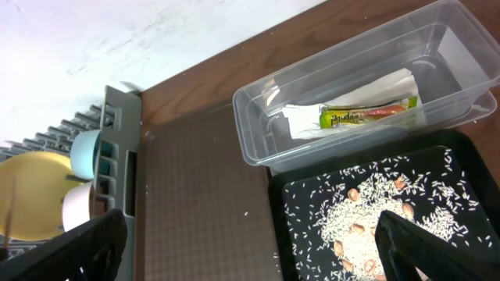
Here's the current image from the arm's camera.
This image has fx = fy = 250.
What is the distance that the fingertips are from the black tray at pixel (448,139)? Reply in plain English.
The gap from the gripper tips to the black tray at pixel (448,139) is around 364 mm.
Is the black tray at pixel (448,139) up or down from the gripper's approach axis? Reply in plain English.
For pointing at the black tray at pixel (448,139), the required vertical shift in the gripper's frame is down.
